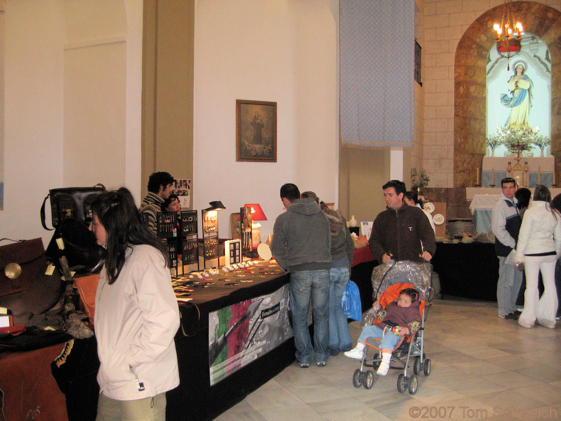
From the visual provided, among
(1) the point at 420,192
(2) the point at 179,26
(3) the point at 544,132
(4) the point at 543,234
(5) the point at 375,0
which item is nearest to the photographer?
(4) the point at 543,234

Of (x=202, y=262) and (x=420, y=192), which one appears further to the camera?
(x=420, y=192)

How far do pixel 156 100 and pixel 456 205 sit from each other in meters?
9.15

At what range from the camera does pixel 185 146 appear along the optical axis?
22.9 feet

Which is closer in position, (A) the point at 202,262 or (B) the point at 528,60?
(A) the point at 202,262

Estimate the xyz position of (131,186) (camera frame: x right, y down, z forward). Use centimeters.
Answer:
(-187, -31, 621)

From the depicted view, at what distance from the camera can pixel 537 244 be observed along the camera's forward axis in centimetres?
558

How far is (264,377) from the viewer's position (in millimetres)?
4090

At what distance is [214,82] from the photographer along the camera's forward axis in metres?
7.67

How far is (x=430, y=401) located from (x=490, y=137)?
482 inches

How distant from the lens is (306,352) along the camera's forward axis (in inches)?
177

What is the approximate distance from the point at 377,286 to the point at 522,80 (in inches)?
499

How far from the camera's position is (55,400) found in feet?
7.29

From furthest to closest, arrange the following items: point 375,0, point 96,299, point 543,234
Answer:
point 375,0, point 543,234, point 96,299

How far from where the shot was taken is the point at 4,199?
5.82 m

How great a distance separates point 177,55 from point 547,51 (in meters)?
12.0

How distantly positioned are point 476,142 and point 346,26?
646cm

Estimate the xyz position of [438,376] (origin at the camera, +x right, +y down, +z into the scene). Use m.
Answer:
(1.37, 1.44, 4.28)

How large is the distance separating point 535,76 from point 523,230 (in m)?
11.1

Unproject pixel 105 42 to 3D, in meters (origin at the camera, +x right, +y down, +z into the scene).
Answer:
(-2.21, -2.12, 6.23)

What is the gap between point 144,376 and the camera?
1907 mm

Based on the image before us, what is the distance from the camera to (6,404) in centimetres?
203
